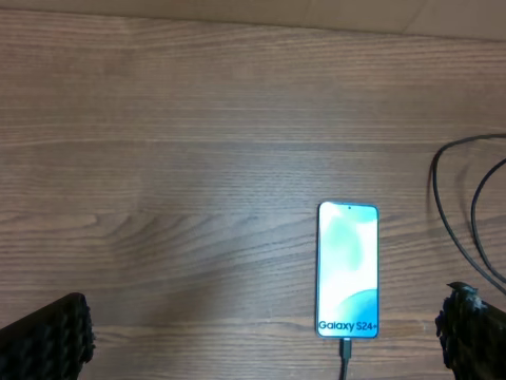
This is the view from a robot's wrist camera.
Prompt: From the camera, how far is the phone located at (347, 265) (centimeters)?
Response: That's 41.2 cm.

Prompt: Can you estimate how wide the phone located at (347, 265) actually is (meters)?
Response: Approximately 0.074 m.

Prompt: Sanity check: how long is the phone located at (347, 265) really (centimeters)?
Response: Around 15.8 cm long.

